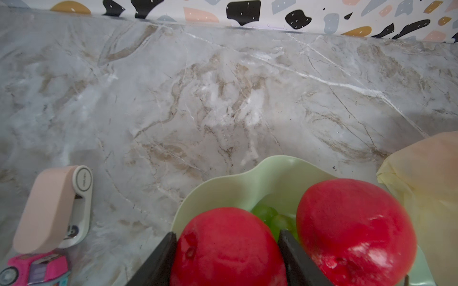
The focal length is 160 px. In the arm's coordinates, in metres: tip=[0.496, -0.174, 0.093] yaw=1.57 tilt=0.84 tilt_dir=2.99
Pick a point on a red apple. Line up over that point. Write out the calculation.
Red apple: pixel (228, 249)
Spot straight below the gripper: (226, 239)
Error right in the image ~ -0.004 m
Error up in the image ~ 0.001 m
Image right, in the arm's axes = (cos(yaw), sin(yaw)) = (cos(1.57), sin(1.57)) = (0.001, 1.000)
Image up, in the arm's axes = (-sin(yaw), cos(yaw)) = (-1.000, 0.001)
Move = error right * image right + error up * image up = -0.004 * (0.001, 1.000) + 0.001 * (-1.000, 0.001) = (-0.001, -0.004) m
New position = tip + move = (0.496, -0.174) + (-0.001, -0.004) = (0.495, -0.178) m
Length of the move = sqrt((-0.001)**2 + (-0.004)**2) = 0.004 m
Lined up to begin with (within 0.02 m)? 0.004 < 0.02, so yes
